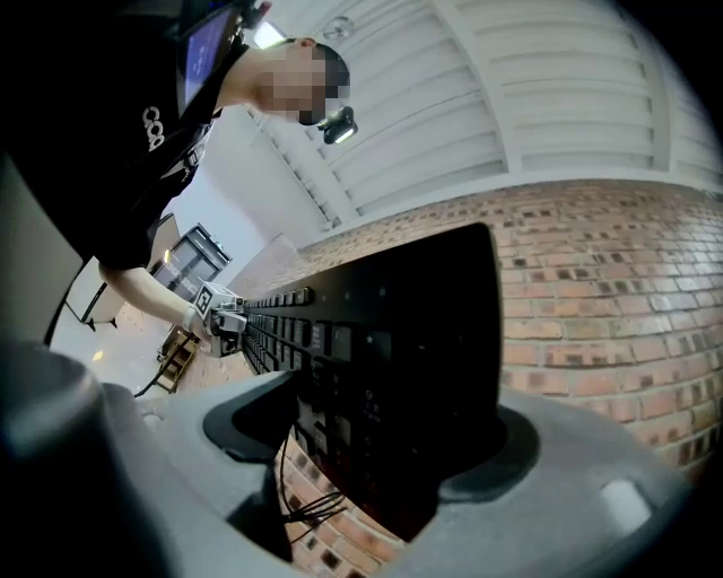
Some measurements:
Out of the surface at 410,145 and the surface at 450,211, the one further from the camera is the surface at 410,145.
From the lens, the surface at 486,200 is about seventy-five centimetres away.
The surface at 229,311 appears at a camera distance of thirty-one centimetres.
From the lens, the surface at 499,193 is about seventy-three centimetres away.
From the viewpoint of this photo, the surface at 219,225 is four hundred twenty-six centimetres away.
